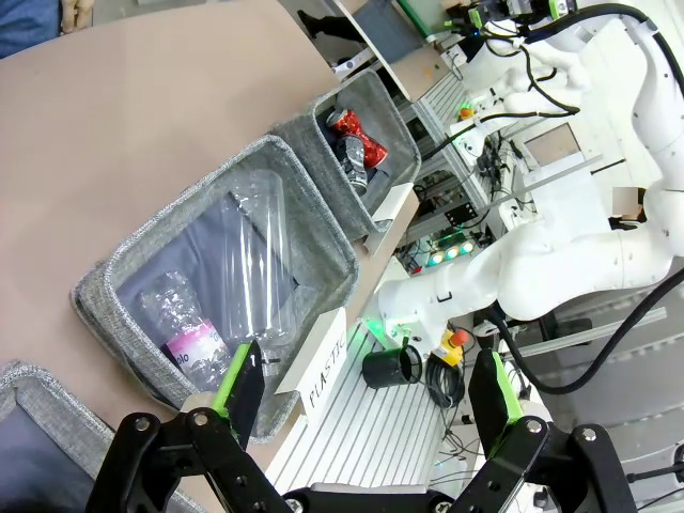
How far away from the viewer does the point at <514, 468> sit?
0.08 metres
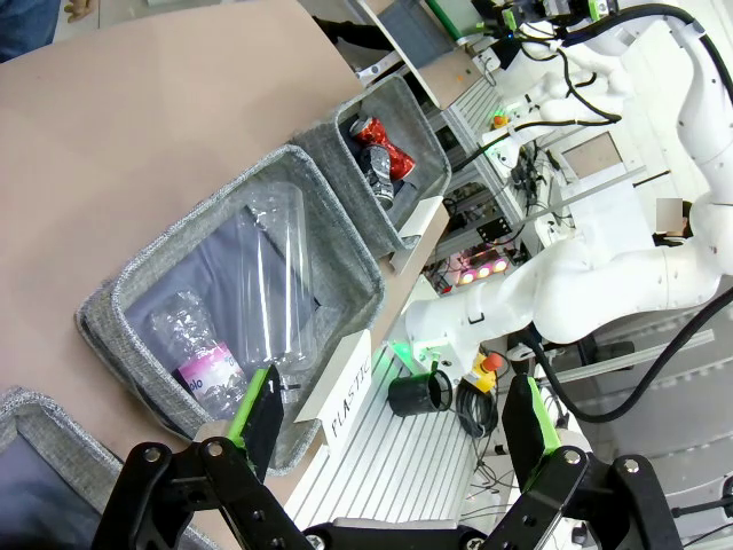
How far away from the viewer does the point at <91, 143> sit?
0.38 metres
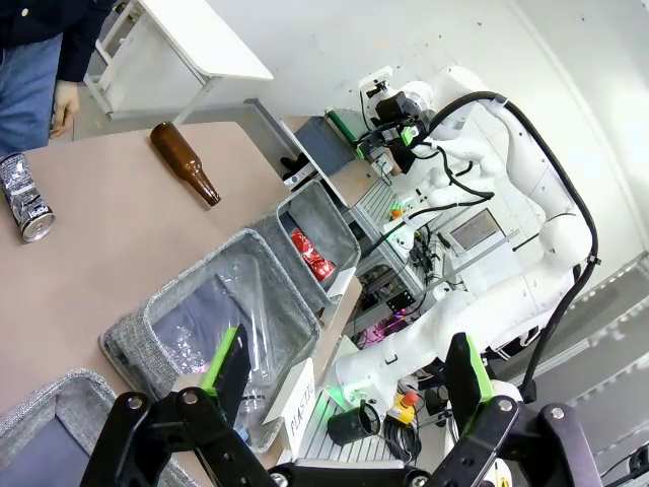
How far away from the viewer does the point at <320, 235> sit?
0.85 metres
